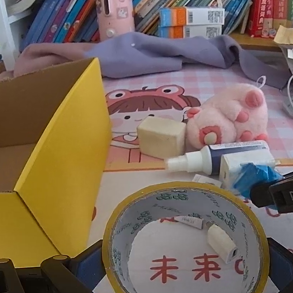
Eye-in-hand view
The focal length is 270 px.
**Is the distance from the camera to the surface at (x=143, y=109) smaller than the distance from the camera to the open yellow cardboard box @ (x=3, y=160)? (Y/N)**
N

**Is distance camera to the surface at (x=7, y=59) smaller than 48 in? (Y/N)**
Y

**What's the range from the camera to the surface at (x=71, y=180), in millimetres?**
Somewhere near 221 mm.

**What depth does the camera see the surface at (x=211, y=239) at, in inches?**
About 8.5 in.

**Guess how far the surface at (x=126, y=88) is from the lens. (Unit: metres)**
It's about 0.492 m away.

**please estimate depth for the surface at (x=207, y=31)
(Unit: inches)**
Roughly 22.3 in from the viewpoint.

